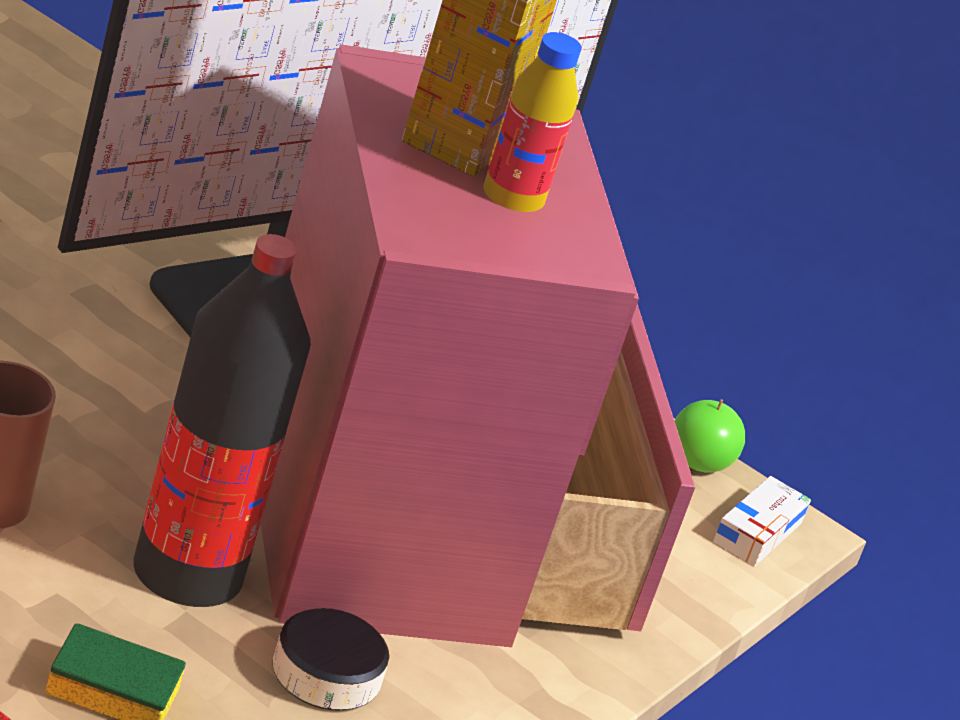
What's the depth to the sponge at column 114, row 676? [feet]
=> 7.9 feet
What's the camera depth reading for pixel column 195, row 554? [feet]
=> 8.2 feet
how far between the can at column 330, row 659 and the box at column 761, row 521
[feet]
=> 1.6 feet
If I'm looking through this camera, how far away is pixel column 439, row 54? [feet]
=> 8.0 feet
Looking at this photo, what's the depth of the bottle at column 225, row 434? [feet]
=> 8.0 feet
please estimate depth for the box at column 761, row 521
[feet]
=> 9.1 feet
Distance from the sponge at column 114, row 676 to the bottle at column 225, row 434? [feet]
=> 0.6 feet
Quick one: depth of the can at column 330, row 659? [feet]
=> 8.1 feet
